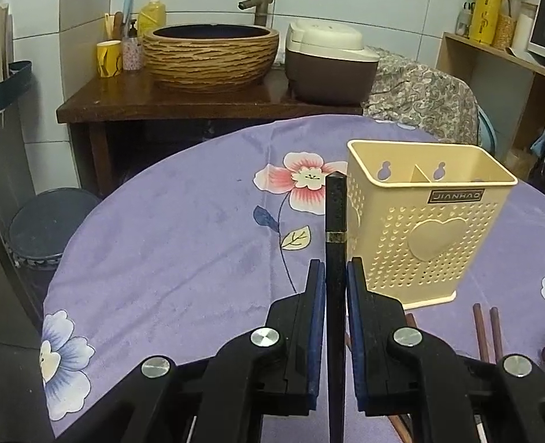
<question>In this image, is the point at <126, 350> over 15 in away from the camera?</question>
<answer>No.</answer>
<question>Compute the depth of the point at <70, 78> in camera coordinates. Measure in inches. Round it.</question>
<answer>I'd say 31 in.</answer>
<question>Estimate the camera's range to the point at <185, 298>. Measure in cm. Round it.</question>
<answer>The point at <185, 298> sits about 33 cm away.</answer>
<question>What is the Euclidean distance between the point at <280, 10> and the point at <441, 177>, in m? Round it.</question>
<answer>It comes to 1.02 m.</answer>
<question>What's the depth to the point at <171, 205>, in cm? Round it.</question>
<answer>It's 45 cm away.</answer>
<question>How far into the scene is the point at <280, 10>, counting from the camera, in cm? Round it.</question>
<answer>It's about 106 cm away.</answer>
